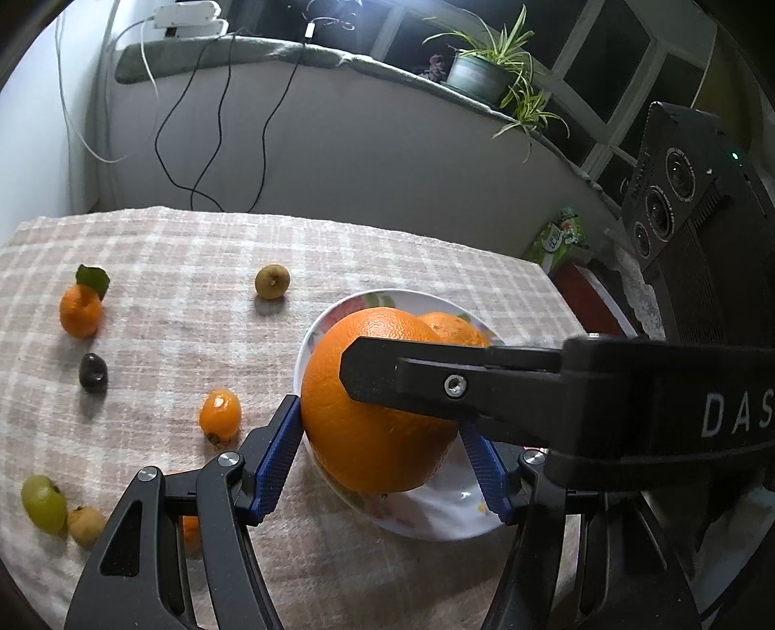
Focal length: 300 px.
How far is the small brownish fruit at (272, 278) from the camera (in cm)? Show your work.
Physical span ≈ 2.6 cm
Opposite edges: (272, 264), (272, 299)
Span in pixels = 299 - 264 = 35 px
Depth = focal length * physical span / span in pixels = 300 * 2.6 / 35 = 22.3 cm
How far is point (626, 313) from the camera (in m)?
0.789
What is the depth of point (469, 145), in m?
0.549
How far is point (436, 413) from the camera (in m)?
0.068
